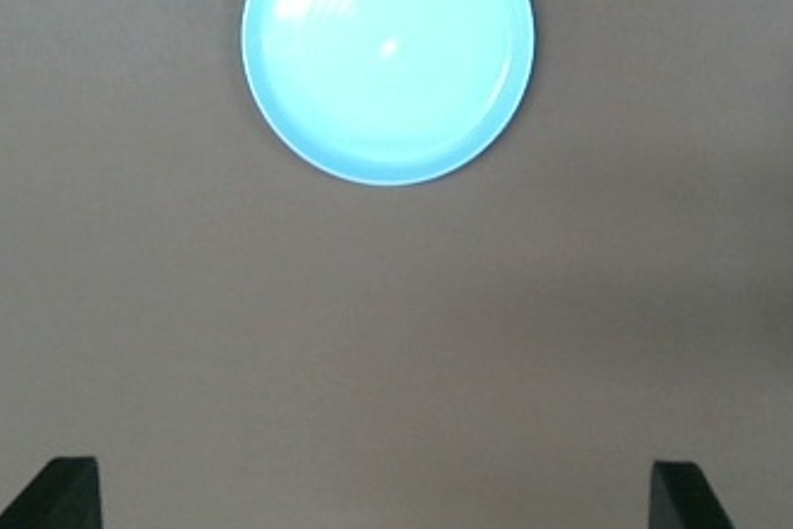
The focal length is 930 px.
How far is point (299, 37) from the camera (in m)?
0.602
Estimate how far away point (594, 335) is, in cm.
63.2
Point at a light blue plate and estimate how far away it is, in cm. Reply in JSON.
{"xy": [390, 37], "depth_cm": 60.3}
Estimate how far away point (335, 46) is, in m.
0.604
